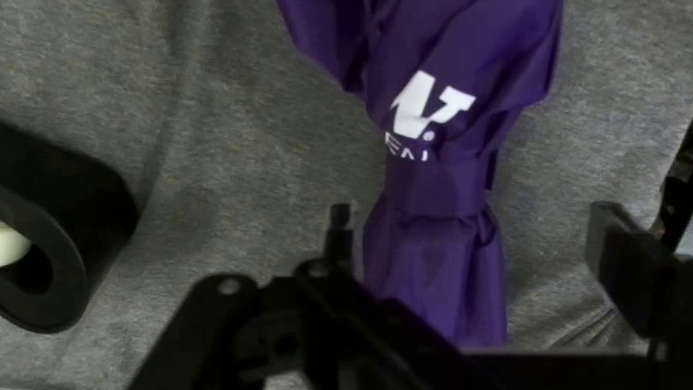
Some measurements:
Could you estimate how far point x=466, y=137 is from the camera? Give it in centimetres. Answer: 19.3 cm.
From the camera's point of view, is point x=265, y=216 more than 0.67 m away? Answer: No.
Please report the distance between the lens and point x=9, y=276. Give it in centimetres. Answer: 25.0 cm.
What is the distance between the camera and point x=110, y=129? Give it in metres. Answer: 0.281 m.
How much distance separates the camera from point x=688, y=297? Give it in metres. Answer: 0.104 m.
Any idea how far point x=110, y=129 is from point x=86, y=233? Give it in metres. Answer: 0.061 m.
